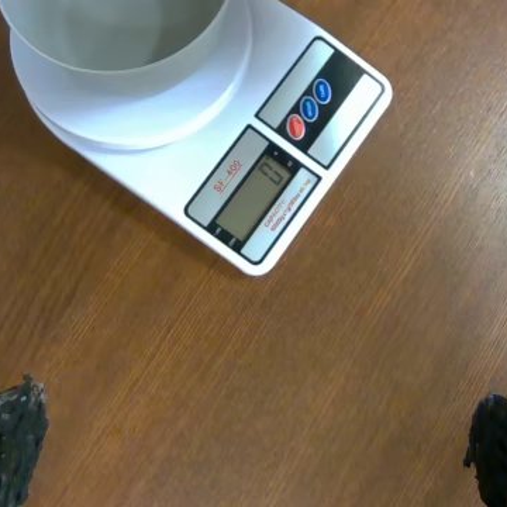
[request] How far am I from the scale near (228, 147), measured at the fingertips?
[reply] about 208 mm
